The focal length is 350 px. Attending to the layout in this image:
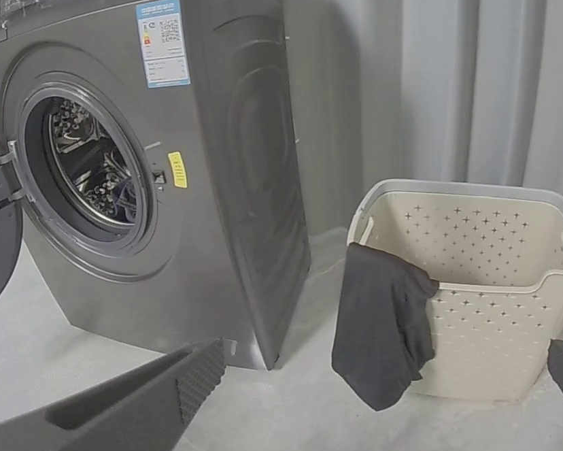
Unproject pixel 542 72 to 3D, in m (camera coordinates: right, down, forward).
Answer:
(0.689, -0.404, 0.715)

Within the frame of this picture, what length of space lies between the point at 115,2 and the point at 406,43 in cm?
72.5

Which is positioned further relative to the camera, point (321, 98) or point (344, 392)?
point (321, 98)

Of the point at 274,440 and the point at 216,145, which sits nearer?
the point at 216,145

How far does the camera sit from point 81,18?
1.440 ft

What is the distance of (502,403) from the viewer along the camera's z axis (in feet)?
1.90

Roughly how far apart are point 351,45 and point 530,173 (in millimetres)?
652

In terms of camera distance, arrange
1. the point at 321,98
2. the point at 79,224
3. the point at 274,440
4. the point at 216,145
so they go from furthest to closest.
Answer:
the point at 321,98 → the point at 79,224 → the point at 274,440 → the point at 216,145

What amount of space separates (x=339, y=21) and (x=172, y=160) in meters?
0.60

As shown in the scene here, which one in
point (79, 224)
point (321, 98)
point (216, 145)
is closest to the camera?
point (216, 145)

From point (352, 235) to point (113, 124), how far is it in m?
0.41

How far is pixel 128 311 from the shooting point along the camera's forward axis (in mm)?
792

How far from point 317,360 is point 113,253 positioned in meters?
0.48

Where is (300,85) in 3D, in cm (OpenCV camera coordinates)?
(4.2, -37.5, 91.1)

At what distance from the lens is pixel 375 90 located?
859mm

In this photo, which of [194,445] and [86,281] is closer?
[194,445]

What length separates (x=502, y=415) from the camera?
0.56 metres

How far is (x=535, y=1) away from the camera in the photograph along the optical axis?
60.2 cm

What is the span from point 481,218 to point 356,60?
1.646 feet

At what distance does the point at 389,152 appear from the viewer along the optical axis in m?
0.98

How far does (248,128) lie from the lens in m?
0.60

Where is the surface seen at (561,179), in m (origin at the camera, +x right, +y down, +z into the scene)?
(0.820, -0.112, 0.824)

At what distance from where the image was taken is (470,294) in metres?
0.46
